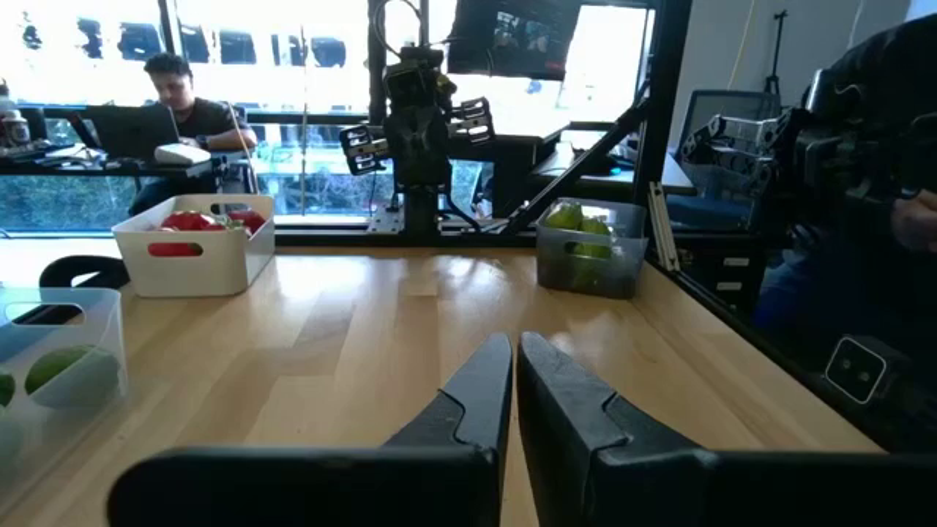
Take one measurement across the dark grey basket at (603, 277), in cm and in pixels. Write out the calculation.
Real size: about 13.0 cm
Edges: (537, 242), (643, 253)
Size in the image = sqrt((643 - 537)^2 + (253 - 242)^2) = 107 px
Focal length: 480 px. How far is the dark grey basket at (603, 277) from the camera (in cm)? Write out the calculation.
Depth = focal length * real size / size in the image = 480 * 13.0 / 107 = 58.3 cm
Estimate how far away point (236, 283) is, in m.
0.57
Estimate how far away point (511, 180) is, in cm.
111.6
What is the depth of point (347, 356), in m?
0.45
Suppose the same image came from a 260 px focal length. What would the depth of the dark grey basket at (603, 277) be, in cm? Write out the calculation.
Depth = focal length * real size / size in the image = 260 * 13.0 / 107 = 31.6 cm
